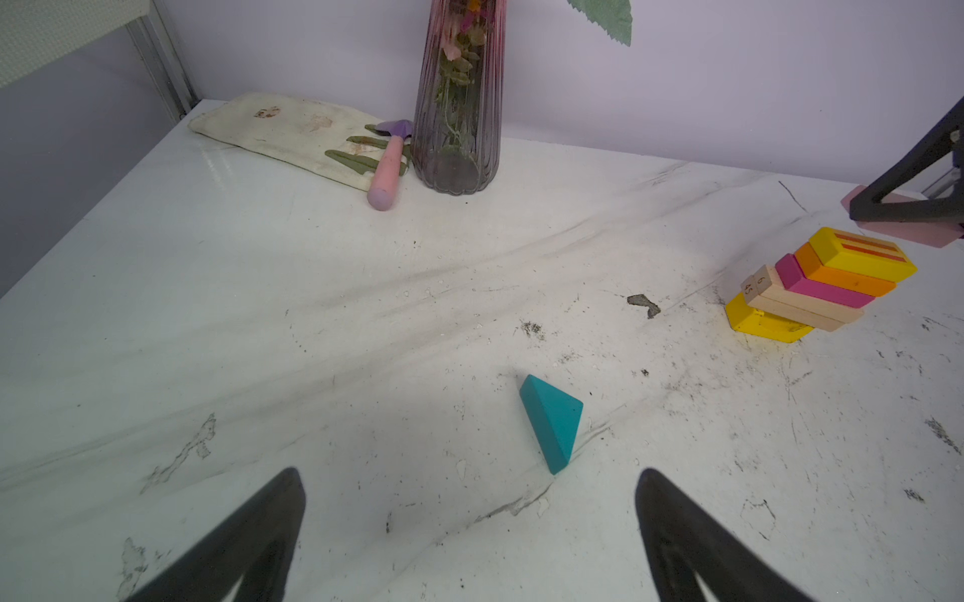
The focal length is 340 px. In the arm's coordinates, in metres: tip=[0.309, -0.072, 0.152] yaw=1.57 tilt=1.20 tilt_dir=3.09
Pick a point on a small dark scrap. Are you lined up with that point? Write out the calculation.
Small dark scrap: at (644, 302)
Spot straight below the gripper: (442, 559)
Offset right in the image ~ 0.188 m
Offset up in the image ~ 0.190 m
Image right, in the arm's axes = (cos(yaw), sin(yaw)) = (cos(1.57), sin(1.57)) = (0.001, 1.000)
Image up, in the arm's axes = (-sin(yaw), cos(yaw)) = (-1.000, 0.001)
Move = offset right * image right + offset up * image up = 0.188 * (0.001, 1.000) + 0.190 * (-1.000, 0.001) = (-0.190, 0.188) m
Goal = tip + move = (0.309, -0.072) + (-0.190, 0.188) = (0.119, 0.116) m
Distance to move = sqrt((-0.190)**2 + 0.188**2) = 0.267 m
Lined up (within 0.02 m)? 0.267 >= 0.02, so no
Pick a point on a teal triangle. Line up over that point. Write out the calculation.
Teal triangle: at (553, 422)
Spot straight below the gripper: (442, 559)
Offset right in the image ~ 0.067 m
Offset up in the image ~ 0.064 m
Image right, in the arm's axes = (cos(yaw), sin(yaw)) = (cos(1.57), sin(1.57)) = (0.001, 1.000)
Image up, in the arm's axes = (-sin(yaw), cos(yaw)) = (-1.000, 0.001)
Move = offset right * image right + offset up * image up = 0.067 * (0.001, 1.000) + 0.064 * (-1.000, 0.001) = (-0.064, 0.067) m
Goal = tip + move = (0.309, -0.072) + (-0.064, 0.067) = (0.245, -0.005) m
Distance to move = sqrt((-0.064)**2 + 0.067**2) = 0.093 m
Already lined up (within 0.02 m)? 0.093 >= 0.02, so no
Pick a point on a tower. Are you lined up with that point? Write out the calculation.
Tower: at (814, 284)
Spot straight below the gripper: (442, 559)
Offset right in the image ~ 0.284 m
Offset up in the image ~ 0.158 m
Image right, in the arm's axes = (cos(yaw), sin(yaw)) = (cos(1.57), sin(1.57)) = (0.001, 1.000)
Image up, in the arm's axes = (-sin(yaw), cos(yaw)) = (-1.000, 0.001)
Move = offset right * image right + offset up * image up = 0.284 * (0.001, 1.000) + 0.158 * (-1.000, 0.001) = (-0.158, 0.284) m
Goal = tip + move = (0.309, -0.072) + (-0.158, 0.284) = (0.151, 0.212) m
Distance to move = sqrt((-0.158)**2 + 0.284**2) = 0.325 m
Lined up (within 0.02 m)? 0.325 >= 0.02, so no
